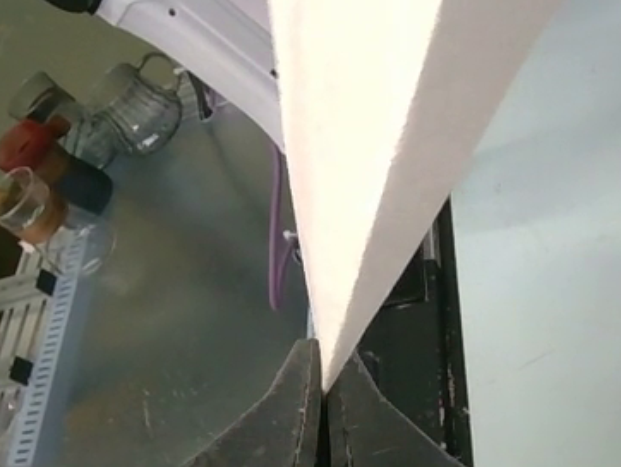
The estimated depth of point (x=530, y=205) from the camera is 604 millimeters.
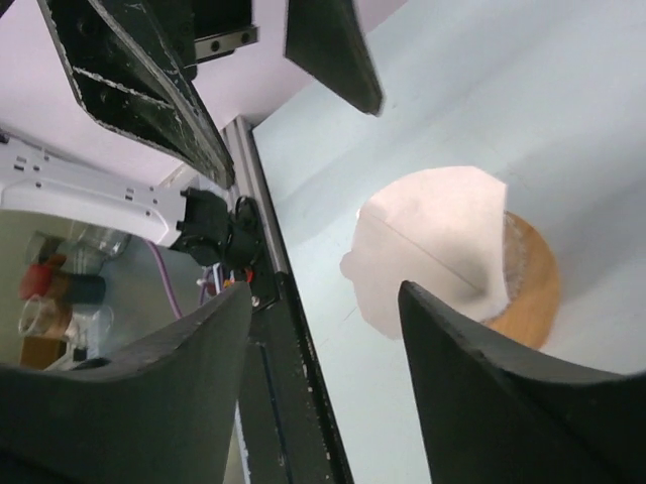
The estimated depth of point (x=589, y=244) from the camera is 370 millimeters.
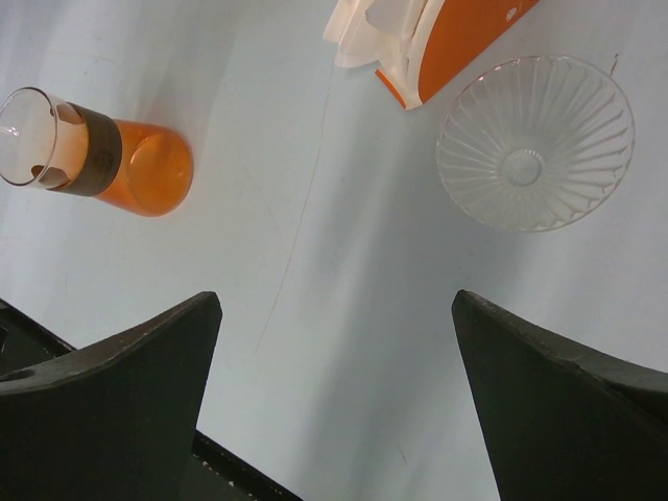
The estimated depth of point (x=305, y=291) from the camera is 347 millimeters.
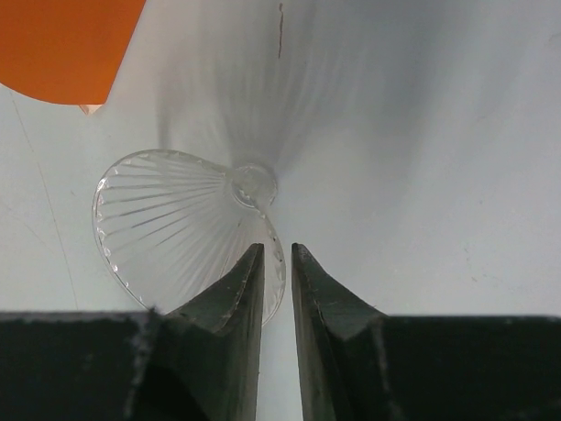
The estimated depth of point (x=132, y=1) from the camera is 187 millimeters.
